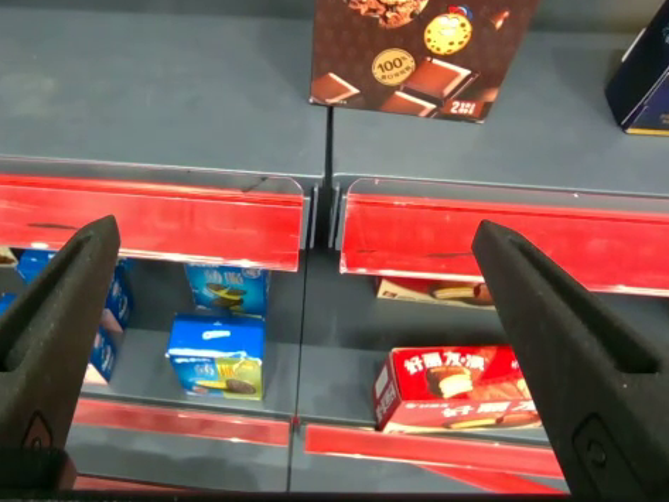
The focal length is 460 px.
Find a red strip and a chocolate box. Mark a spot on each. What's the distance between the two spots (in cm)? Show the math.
Red strip: pixel (232, 226), depth ~ 23.1 cm
Chocolate box: pixel (415, 50), depth ~ 21.3 cm
Gap in the image plane ~ 11.8 cm
Depth gap = 23.1 - 21.3 = 1.8 cm
Distance = sqrt(gap in the image plane**2 + depth gap**2) = sqrt(11.8**2 + 1.8**2) = 11.9 cm
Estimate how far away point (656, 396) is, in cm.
7.1
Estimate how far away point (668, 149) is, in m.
0.223
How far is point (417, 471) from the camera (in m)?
0.611
